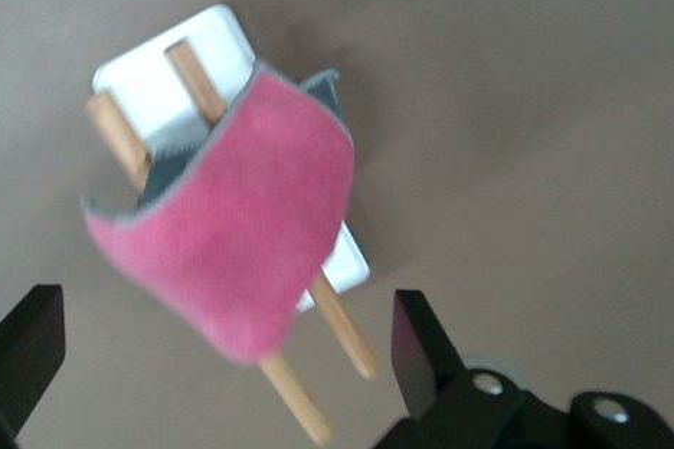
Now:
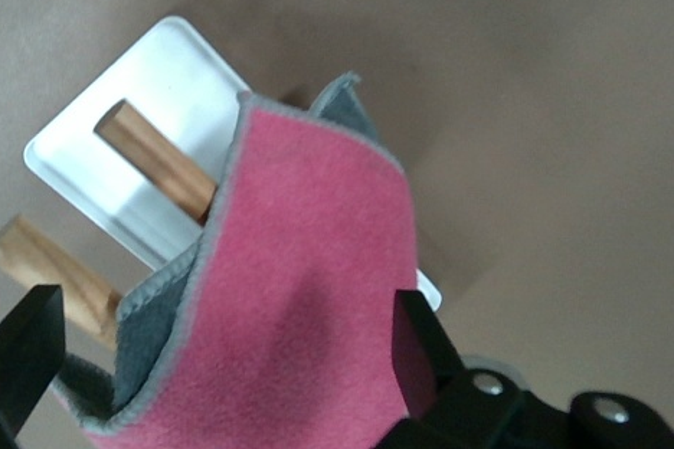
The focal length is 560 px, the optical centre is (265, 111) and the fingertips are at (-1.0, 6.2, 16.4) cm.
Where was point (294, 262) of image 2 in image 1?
[264, 164]
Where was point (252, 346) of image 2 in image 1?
[227, 198]
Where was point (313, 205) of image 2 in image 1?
[285, 137]
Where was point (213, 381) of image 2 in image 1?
[199, 211]
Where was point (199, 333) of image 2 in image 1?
[199, 180]
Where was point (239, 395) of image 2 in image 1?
[212, 226]
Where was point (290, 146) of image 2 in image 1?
[280, 99]
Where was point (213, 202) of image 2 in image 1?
[222, 116]
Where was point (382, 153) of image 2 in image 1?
[341, 126]
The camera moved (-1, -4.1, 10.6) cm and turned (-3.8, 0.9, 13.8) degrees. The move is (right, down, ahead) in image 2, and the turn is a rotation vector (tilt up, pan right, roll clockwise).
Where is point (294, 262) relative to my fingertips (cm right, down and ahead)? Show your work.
In image 1: (264, 164)
Lens distortion: small
Corrected for the turn = (264, 164) rotated by (3.8, -0.9, -13.8) degrees = (263, 127)
Shift in y = 127 - 262 = -135 px
Pixels from centre = 127 - 111 = 16 px
Depth = (focal length · move down - pixels from centre · move ahead) / shift = (560 · (-4.1) - 16 · 10.6) / (-135) = (-2296 - 169.6) / (-135) = -2465.6 / (-135) = 18.3 cm
Right of the camera = (x - centre x) · depth / focal length = (294 - 265) · 18.3 / 560 = 0.9 cm
Down from the camera = (y - centre y) · depth / focal length = (262 - 111) · 18.3 / 560 = 4.9 cm
From the fingertips = (right, down, depth) - fingertips = (0.9, 4.9, 18.3) - (-1.0, 6.2, 16.4) = (1.9, -1.3, 1.9) cm
Between the fingers? no
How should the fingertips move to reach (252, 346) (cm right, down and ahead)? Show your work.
In image 1: (227, 198)
Lens distortion: small
Corrected for the turn = (227, 198) rotated by (3.8, -0.9, -13.8) degrees = (236, 168)
Shift in y = 168 - 346 = -178 px
Pixels from centre = 168 - 111 = 57 px
Depth = (focal length · move down - pixels from centre · move ahead) / shift = (560 · (-4.1) - 57 · 10.6) / (-178) = (-2296 - 604.2) / (-178) = -2900.2 / (-178) = 16.3 cm
Right of the camera = (x - centre x) · depth / focal length = (252 - 265) · 16.3 / 560 = -0.4 cm
Down from the camera = (y - centre y) · depth / focal length = (346 - 111) · 16.3 / 560 = 6.8 cm
From the fingertips = (right, down, depth) - fingertips = (-0.4, 6.8, 16.3) - (-1.0, 6.2, 16.4) = (0.6, 0.6, -0.1) cm
Between the fingers? yes
